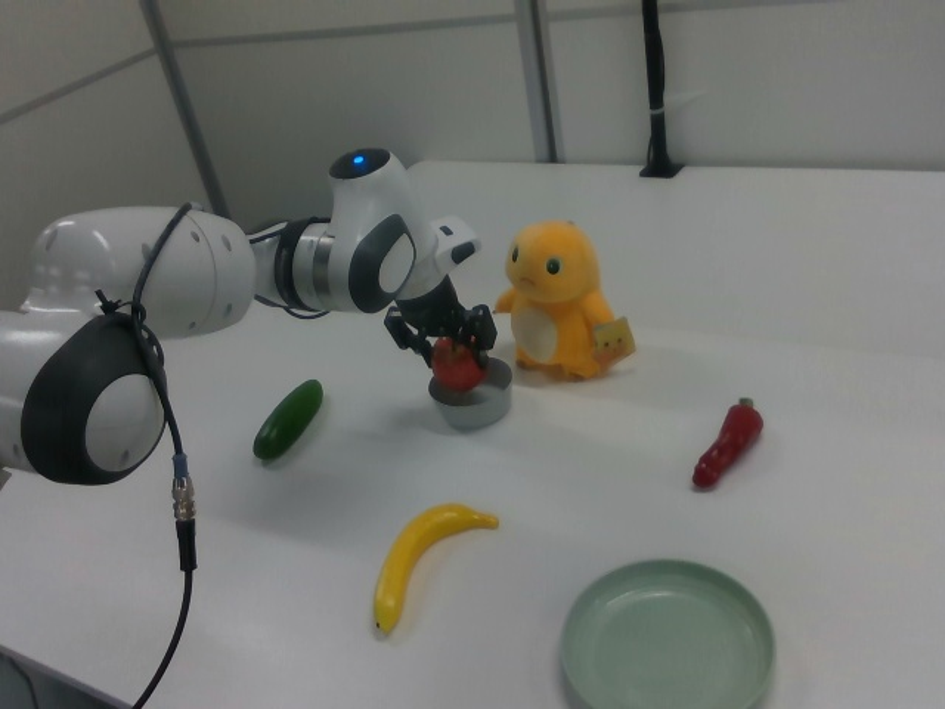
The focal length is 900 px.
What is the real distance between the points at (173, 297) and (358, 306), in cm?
27.5
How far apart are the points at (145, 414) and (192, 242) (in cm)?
16.2
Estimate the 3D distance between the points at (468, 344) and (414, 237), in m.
0.20
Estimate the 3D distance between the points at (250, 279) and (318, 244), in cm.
19.1
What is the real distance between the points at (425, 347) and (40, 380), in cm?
66.4
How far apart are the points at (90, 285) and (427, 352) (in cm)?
60.7
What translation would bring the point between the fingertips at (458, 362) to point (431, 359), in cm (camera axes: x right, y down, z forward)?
-3.6, -0.4, 0.5
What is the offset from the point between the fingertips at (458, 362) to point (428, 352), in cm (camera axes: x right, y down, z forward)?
-4.0, -1.4, -0.4
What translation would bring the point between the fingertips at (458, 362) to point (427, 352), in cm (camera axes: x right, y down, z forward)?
-4.2, -1.4, -0.8
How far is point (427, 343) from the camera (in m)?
1.21
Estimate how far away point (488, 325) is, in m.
1.13
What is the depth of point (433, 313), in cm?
109.4
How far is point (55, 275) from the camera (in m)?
0.64
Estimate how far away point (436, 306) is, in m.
1.09
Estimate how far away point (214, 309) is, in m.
0.73
